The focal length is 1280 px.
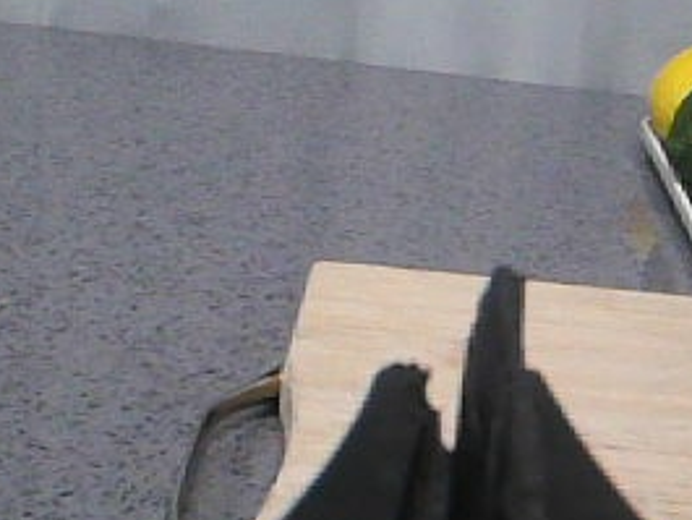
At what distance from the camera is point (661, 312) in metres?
0.41

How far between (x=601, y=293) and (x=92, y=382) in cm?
16.2

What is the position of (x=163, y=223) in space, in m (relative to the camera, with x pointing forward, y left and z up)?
(0.487, 0.068, 0.014)

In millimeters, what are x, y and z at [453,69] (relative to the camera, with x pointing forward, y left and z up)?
(773, -65, 116)

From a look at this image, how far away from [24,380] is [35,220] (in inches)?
4.97

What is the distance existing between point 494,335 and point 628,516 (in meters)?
0.04

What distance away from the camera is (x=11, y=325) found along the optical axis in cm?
39.6

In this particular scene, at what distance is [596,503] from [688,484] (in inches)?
8.95

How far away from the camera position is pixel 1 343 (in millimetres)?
384

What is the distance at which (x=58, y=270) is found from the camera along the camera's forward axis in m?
0.44

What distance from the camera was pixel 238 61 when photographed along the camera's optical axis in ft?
2.46

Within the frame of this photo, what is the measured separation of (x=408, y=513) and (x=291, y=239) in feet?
1.27

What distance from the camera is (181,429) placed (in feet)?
1.13

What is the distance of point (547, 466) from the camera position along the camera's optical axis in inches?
3.86

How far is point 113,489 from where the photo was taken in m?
0.32

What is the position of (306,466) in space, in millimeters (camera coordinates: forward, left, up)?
(302, 9, -47)

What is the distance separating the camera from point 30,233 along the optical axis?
46.8 centimetres
